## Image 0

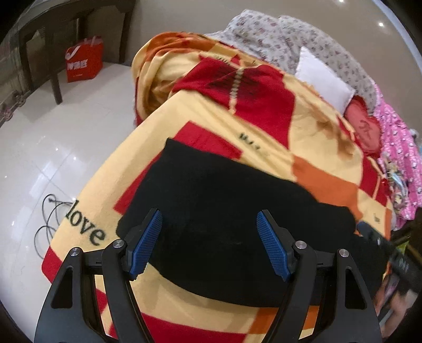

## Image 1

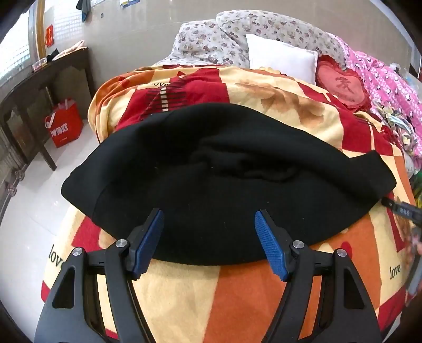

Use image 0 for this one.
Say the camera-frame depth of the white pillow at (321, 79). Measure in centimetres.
The depth is 57.0 centimetres.
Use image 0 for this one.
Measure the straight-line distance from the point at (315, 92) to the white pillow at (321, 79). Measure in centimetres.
I'd say 10.9 centimetres.
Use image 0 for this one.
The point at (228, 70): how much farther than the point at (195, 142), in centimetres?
Estimated 6.3 centimetres.
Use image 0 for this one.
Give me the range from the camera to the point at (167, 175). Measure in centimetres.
Roughly 15.3 centimetres from the viewpoint.
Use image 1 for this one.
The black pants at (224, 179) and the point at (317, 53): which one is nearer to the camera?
The closer one is the black pants at (224, 179).
